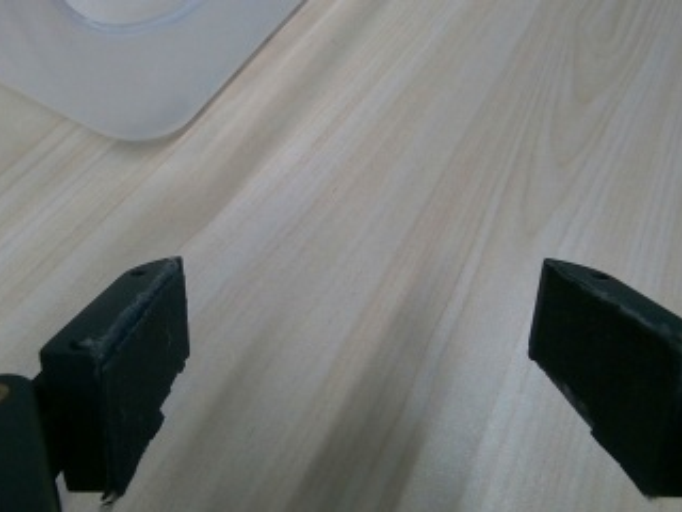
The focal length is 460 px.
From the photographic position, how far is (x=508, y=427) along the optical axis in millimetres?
133

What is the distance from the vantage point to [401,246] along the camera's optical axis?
0.511 feet

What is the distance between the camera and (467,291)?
0.152 m

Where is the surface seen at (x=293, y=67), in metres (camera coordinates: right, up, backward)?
(-0.020, 0.077, -0.187)

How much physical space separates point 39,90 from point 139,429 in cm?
12.7

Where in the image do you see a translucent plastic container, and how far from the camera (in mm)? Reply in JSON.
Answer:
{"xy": [124, 65], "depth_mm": 143}

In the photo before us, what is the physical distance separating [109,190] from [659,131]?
0.224 meters

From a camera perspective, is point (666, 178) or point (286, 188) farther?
point (666, 178)

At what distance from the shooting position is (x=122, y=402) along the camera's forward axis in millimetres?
66

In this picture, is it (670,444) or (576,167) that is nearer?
(670,444)

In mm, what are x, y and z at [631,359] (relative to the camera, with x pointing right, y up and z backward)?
(45, -16, -73)

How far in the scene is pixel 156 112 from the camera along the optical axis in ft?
0.483

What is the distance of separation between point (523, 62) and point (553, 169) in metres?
0.061

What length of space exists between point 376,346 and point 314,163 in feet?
0.227

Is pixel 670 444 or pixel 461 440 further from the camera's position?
pixel 461 440

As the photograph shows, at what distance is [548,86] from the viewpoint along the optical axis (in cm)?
20.9

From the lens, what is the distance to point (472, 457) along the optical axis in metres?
0.127

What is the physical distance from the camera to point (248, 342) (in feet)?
0.431
